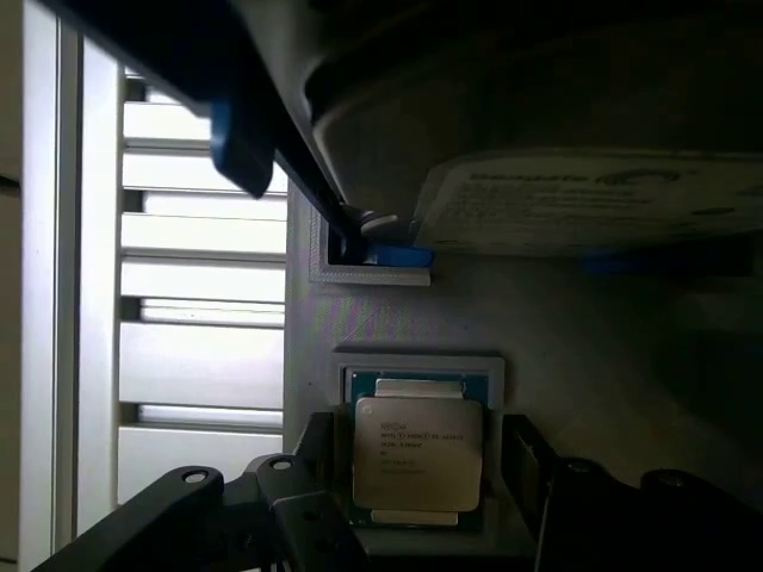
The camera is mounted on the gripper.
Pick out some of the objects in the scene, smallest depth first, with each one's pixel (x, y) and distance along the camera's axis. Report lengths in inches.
1. silver computer processor: [413, 454]; 5.9 in
2. white slatted panel: [202, 364]; 6.7 in

